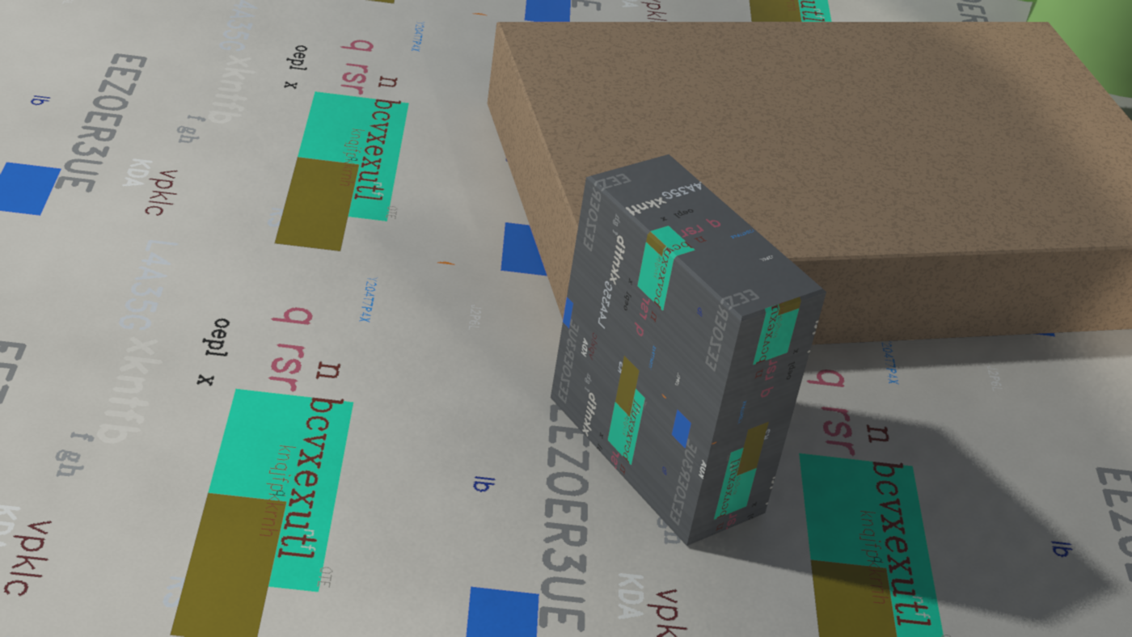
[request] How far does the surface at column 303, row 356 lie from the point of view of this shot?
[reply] roughly 538 mm
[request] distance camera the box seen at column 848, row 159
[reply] roughly 597 mm
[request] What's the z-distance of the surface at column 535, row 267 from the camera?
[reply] roughly 587 mm
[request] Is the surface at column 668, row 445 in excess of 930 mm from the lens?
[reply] no
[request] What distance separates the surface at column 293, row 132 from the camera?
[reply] roughly 631 mm
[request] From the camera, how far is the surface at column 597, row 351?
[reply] roughly 506 mm
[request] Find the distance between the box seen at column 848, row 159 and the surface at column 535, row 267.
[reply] roughly 111 mm
